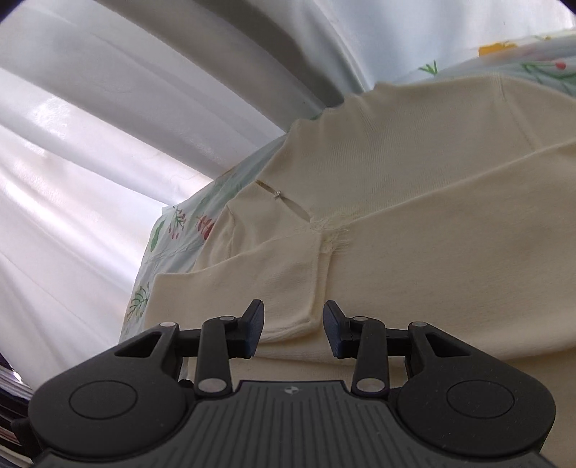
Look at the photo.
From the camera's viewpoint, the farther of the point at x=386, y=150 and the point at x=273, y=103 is the point at x=273, y=103.
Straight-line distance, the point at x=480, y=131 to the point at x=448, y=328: 136 millimetres.
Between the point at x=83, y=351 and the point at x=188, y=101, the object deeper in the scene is the point at x=83, y=351.
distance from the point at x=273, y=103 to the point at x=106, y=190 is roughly 471 millimetres
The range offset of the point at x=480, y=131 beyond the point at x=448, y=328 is 23 millimetres.
